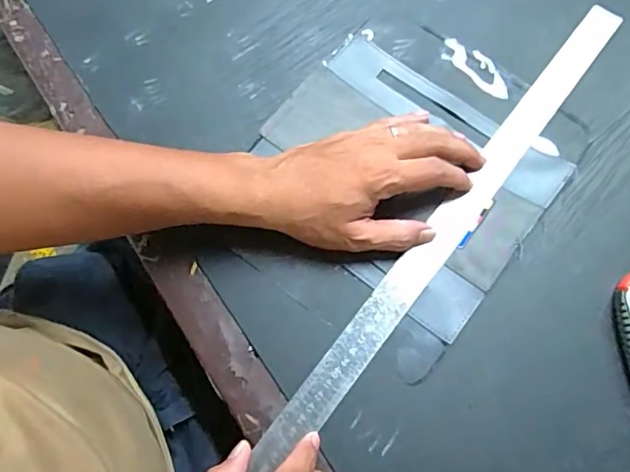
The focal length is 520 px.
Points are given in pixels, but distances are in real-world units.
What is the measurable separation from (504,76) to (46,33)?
16.18 inches

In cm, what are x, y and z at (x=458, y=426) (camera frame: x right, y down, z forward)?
(10.0, 13.2, 35.3)

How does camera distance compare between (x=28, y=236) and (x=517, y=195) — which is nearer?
(x=28, y=236)

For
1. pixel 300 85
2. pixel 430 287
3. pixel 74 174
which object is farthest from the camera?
pixel 300 85

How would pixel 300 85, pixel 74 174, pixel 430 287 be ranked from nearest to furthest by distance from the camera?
pixel 74 174, pixel 430 287, pixel 300 85

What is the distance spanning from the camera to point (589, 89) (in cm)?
42.8

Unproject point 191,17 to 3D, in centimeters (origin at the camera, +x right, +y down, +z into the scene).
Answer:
(-11.1, -19.9, 47.5)

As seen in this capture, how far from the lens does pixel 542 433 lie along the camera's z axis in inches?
13.60

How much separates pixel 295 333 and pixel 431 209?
14.1 cm

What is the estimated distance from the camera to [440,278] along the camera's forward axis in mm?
383

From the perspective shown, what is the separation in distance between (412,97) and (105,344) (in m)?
0.33

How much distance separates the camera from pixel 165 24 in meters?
0.47

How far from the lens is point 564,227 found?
387mm

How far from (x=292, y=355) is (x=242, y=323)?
4.5 cm

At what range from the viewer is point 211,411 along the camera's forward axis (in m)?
0.45

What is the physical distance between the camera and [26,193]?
33.7 cm

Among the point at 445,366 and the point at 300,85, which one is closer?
the point at 445,366

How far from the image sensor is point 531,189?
0.40m

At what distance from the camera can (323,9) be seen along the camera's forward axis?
0.47 m

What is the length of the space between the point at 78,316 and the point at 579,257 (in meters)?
0.41

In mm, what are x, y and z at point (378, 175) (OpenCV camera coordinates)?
(44, -42, 352)

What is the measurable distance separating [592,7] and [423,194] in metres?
0.25
